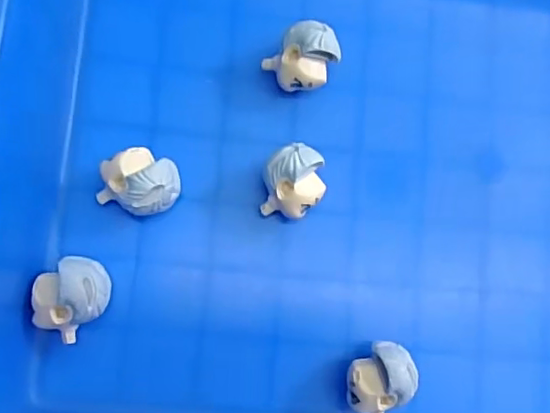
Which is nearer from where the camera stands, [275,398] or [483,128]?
[275,398]

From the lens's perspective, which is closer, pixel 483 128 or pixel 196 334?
pixel 196 334

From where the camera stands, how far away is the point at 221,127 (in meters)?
0.235

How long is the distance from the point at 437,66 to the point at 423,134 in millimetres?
32

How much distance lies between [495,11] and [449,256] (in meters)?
0.111

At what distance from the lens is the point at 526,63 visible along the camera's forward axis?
0.812ft

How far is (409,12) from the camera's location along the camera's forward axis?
24.8cm

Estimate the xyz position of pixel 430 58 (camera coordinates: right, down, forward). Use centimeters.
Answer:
(6.7, -6.3, 24.6)

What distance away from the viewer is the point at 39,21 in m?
0.198

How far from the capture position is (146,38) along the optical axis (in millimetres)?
237

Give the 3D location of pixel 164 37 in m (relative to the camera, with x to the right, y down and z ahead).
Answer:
(-0.044, -0.068, 0.239)

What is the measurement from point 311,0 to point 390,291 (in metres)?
0.126

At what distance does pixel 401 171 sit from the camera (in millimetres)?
235

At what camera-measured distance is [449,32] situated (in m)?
0.248

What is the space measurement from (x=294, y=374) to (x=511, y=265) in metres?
0.101

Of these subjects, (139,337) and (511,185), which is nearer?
(139,337)

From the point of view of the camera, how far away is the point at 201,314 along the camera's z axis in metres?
0.220

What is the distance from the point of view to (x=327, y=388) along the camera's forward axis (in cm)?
21.5

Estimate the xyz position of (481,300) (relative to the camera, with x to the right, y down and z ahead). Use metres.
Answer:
(0.085, 0.039, 0.228)

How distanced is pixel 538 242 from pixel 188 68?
0.162m

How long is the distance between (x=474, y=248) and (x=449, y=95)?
6.6cm
